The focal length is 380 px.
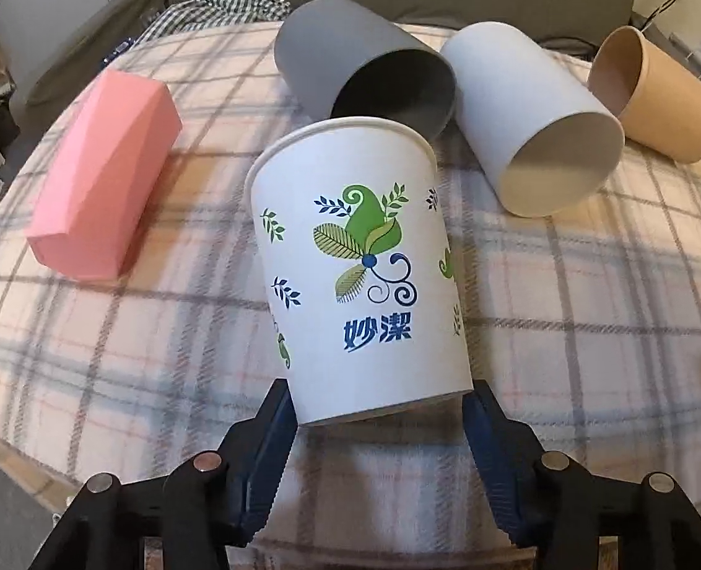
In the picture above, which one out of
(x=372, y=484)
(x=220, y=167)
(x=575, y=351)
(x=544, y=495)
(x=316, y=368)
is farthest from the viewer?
(x=220, y=167)

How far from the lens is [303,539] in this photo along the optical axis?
10.8cm

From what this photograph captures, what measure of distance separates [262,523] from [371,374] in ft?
0.145

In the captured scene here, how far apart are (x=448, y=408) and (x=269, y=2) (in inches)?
35.65

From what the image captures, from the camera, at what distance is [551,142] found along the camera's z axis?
169 millimetres

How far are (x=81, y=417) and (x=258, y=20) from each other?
799mm

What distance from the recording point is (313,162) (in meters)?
0.099

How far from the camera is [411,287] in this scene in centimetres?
9.5

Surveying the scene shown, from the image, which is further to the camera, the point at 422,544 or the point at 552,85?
the point at 552,85

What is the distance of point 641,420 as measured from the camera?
12.0 centimetres

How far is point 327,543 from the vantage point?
0.107m

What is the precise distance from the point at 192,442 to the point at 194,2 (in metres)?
0.935

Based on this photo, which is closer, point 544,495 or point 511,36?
point 544,495

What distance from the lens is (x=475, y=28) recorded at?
0.163 meters

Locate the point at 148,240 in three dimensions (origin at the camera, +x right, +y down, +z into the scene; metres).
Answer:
(-0.101, -0.022, 0.170)

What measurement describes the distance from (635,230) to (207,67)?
326 millimetres

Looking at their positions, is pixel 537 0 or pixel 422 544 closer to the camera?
pixel 422 544

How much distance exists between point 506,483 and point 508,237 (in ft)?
0.407

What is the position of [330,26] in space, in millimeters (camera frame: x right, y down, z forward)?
(-12, -127, 157)

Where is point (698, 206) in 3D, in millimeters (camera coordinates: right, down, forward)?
(251, -60, 185)

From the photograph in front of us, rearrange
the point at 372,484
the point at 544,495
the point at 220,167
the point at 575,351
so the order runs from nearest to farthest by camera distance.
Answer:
the point at 544,495
the point at 372,484
the point at 575,351
the point at 220,167

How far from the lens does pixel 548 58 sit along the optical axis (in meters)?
0.145

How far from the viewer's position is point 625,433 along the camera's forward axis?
0.119 metres
